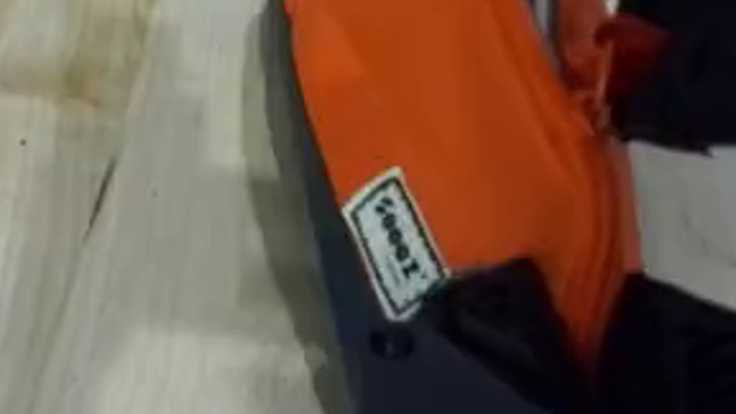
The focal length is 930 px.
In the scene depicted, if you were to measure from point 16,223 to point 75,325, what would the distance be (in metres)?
0.038

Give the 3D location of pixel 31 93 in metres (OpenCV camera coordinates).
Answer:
(-0.105, -0.036, 0.289)

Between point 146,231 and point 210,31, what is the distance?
94 mm

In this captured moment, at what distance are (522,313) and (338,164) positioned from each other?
70mm

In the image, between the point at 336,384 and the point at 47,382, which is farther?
the point at 336,384

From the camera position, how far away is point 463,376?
0.151 meters

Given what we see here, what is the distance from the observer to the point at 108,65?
1.004ft

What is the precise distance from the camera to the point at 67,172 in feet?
0.894

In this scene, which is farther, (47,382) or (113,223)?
(113,223)

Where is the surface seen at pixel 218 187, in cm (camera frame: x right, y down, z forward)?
(-4.6, -0.6, 28.4)

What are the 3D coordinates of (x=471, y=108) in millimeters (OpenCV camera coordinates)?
(23, -21, 205)

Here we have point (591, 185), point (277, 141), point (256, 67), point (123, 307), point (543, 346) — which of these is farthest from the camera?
point (256, 67)

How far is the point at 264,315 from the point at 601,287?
10.6 cm

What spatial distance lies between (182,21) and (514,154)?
0.172 metres

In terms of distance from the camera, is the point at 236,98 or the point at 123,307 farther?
the point at 236,98

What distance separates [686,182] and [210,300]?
184 millimetres

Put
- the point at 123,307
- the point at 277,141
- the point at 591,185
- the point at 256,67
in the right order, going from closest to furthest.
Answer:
the point at 591,185, the point at 123,307, the point at 277,141, the point at 256,67

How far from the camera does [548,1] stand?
21.5cm

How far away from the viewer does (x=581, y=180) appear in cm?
19.0

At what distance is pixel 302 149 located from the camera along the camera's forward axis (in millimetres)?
278

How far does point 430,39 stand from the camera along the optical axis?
21.3cm

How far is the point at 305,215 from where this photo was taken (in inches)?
11.17

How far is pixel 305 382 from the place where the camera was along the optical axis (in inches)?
9.76
